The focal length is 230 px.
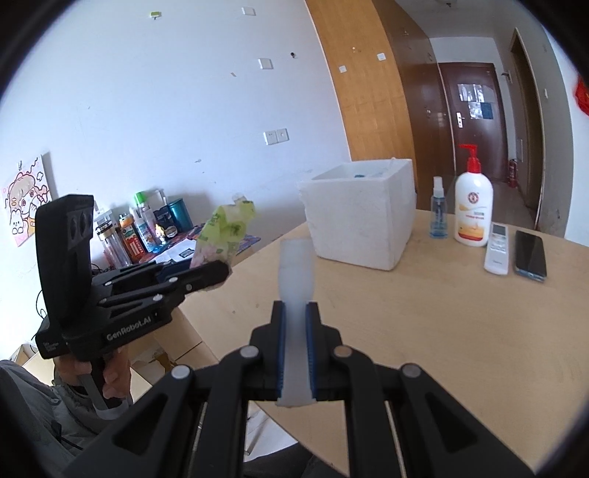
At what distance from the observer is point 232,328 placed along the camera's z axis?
342 millimetres

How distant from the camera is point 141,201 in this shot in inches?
31.26

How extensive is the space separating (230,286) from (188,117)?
942mm

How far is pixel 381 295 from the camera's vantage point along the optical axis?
1.069 ft

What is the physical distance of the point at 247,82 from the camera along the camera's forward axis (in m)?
1.035

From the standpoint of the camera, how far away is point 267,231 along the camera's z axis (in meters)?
1.371

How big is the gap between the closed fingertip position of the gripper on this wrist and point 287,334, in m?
0.020

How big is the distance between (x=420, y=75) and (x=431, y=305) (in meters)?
2.414

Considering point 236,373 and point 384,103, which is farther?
point 384,103

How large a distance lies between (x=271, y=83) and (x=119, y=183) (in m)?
1.067

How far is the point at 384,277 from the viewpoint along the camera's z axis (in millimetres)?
360

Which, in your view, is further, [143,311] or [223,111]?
[223,111]

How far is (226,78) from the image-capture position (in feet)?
3.107

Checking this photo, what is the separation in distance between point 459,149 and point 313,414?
4.199 meters

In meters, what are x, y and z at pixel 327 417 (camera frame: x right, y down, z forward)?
(0.033, 0.173, 0.184)

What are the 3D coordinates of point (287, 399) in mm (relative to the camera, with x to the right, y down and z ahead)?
(-4, 74, 94)

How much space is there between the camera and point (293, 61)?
3.903 feet

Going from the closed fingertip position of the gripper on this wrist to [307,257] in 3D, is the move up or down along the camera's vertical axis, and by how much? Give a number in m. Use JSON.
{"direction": "up", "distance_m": 0.032}

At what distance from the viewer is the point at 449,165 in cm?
257.8

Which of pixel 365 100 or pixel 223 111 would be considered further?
pixel 365 100

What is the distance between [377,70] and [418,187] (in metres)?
0.977

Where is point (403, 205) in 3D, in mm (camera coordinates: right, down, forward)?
(190, -79, 360)

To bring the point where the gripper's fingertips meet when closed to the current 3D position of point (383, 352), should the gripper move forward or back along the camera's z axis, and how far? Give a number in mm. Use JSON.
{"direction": "forward", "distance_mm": 108}

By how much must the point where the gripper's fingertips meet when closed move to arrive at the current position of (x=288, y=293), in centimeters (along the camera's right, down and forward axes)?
(-0.5, -1.3, -0.5)

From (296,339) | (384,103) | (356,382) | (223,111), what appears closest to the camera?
(356,382)

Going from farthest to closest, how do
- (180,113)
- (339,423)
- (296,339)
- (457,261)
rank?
(180,113) > (457,261) > (339,423) > (296,339)

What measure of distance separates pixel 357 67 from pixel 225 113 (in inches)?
43.98
